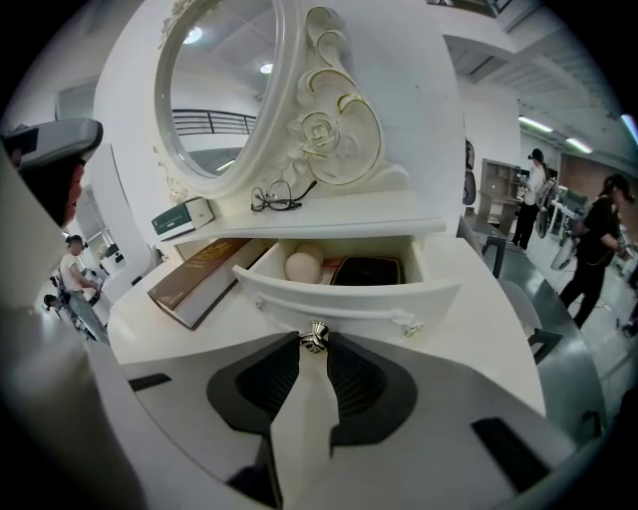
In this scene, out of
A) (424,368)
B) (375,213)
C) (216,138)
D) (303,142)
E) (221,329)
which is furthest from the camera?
(216,138)

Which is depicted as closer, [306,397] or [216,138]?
[306,397]

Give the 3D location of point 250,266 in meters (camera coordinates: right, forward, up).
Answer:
(-0.137, 0.297, -0.016)

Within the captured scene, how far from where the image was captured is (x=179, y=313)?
0.506 feet

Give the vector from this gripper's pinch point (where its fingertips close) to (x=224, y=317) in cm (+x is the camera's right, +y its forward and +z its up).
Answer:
(-12.7, 8.6, -3.3)

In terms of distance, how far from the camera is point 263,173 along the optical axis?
27.1 cm

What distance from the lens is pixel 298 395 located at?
10.4cm

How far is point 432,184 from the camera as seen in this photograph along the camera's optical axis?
217 mm

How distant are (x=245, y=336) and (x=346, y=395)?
13.8 cm

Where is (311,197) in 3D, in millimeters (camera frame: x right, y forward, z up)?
(-10, 272, 115)

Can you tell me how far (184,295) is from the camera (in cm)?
16.9

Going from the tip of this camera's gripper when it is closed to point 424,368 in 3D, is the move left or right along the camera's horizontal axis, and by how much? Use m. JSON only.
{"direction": "right", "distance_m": 0.057}

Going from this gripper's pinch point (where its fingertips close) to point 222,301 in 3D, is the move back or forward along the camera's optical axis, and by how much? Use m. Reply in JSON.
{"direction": "forward", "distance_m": 0.115}

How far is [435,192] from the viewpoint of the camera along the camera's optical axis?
22.3cm

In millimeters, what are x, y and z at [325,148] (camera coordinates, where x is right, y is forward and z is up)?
(14, 207, 173)

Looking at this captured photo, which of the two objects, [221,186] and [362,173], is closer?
[362,173]

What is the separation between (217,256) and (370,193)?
0.293m

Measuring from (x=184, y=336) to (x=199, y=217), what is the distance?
1.021 feet

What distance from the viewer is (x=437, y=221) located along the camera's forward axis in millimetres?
105

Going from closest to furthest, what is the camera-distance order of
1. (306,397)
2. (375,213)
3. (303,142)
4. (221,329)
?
(306,397), (375,213), (221,329), (303,142)

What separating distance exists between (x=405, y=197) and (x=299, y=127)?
0.201 meters

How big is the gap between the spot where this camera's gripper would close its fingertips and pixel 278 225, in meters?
0.116

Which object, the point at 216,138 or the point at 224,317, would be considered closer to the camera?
the point at 224,317

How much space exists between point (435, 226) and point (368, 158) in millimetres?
166

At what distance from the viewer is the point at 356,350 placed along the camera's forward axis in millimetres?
76

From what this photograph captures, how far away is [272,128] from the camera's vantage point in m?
0.209

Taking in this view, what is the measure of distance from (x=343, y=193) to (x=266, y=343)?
0.814 ft
